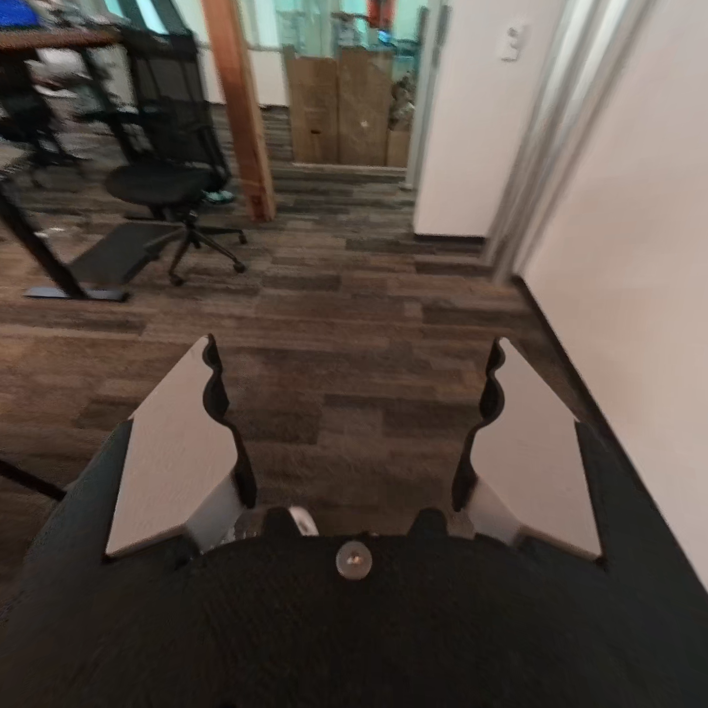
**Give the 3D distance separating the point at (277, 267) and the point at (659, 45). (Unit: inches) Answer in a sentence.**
The vector from the point at (277, 267) to the point at (659, 45) has a length of 76.7 inches.

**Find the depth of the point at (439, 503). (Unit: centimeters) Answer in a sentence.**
Along the camera's viewing axis, the point at (439, 503) is 104.8 centimeters out.

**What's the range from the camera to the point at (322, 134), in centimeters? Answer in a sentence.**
Measured from the camera, the point at (322, 134) is 326.7 centimeters away.

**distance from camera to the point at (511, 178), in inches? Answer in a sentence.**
From the viewpoint of this photo, the point at (511, 178) is 68.0 inches away.

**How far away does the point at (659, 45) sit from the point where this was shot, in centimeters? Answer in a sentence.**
Measured from the camera, the point at (659, 45) is 105.8 centimeters away.

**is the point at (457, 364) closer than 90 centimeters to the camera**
No

